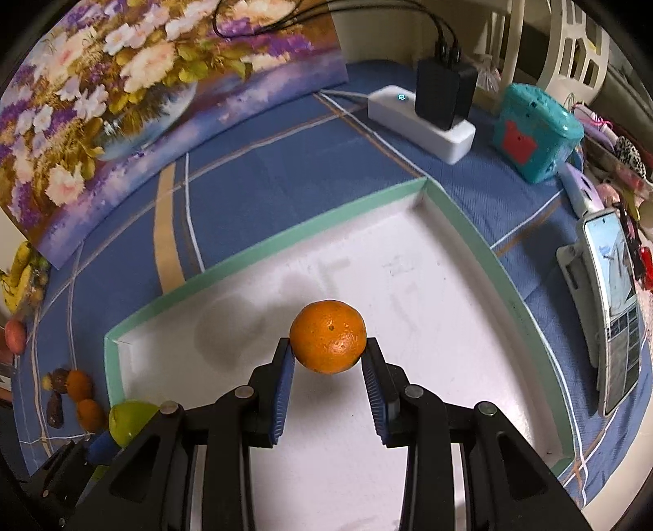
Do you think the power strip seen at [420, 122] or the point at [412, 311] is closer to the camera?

I'd say the point at [412, 311].

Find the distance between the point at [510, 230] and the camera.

Estimated at 15.9 cm.

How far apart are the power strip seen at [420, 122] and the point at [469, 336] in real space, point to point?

Close to 18.8 cm.

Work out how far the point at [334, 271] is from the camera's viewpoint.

The depth is 16.7 cm.

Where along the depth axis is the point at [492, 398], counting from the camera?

11.9 cm, roughly.

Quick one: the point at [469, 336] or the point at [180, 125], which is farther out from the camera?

The point at [180, 125], I'd say.

